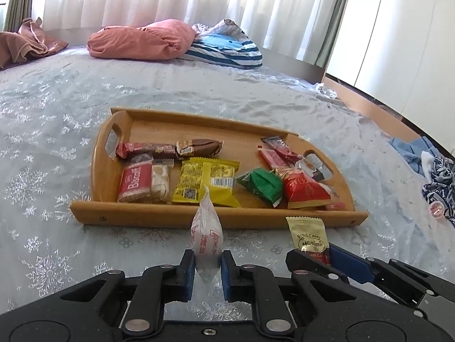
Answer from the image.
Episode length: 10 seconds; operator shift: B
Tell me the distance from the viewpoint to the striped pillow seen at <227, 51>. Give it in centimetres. That's 115.3 cm.
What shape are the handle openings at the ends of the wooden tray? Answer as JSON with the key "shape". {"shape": "oval"}
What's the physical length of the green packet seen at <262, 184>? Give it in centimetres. around 5.5 cm
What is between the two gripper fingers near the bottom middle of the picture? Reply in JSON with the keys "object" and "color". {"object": "small wrapped packet", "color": "white"}
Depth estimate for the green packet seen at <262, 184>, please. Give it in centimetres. Around 28.4 cm.
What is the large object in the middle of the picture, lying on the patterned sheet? It is a wooden tray with small packets in it.
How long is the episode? 10 seconds
